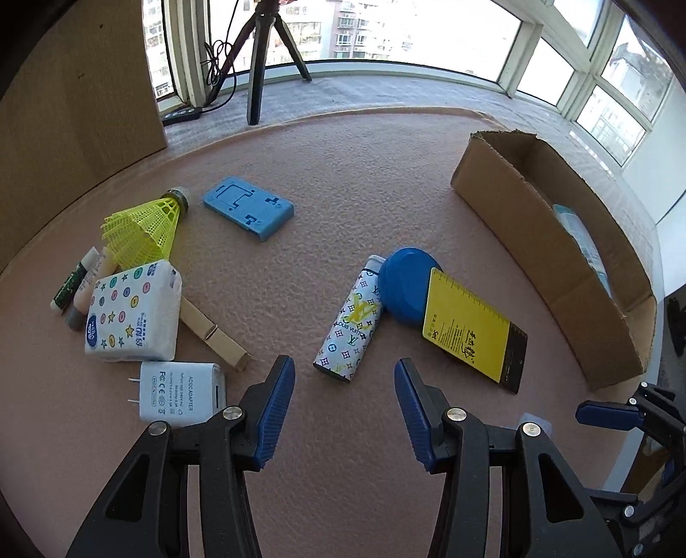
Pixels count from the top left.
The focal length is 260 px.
**Using depth, how far is the patterned lighter @ (352,326) from the spot at pixel (203,420), in cm? Format: JSON**
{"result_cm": 9.5}

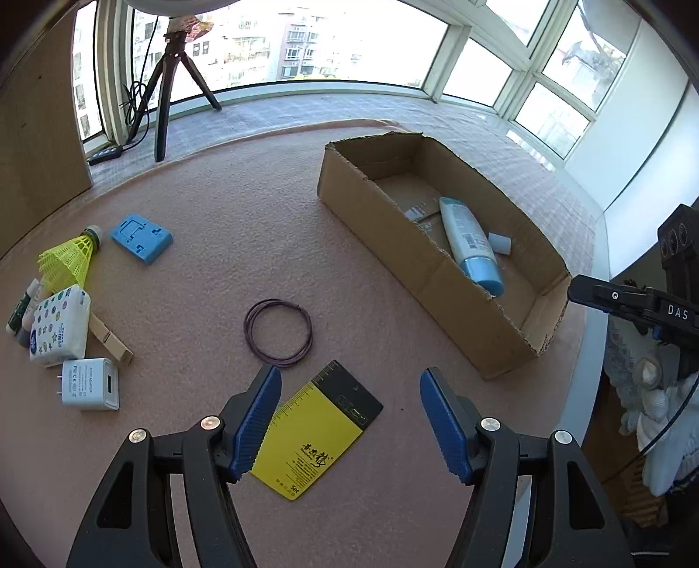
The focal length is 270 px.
**Using depth, how far is the counter @ (210,227) from the yellow card @ (315,437), in cm? Format: JSON**
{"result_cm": 20.1}

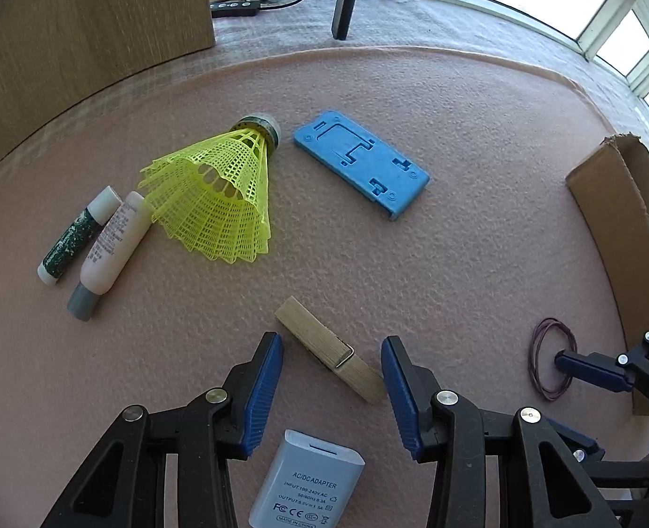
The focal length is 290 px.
**Using depth, how far is the spot at pixel (338,19) from the wooden clothespin @ (330,356), in cm? Format: JSON**
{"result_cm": 27.0}

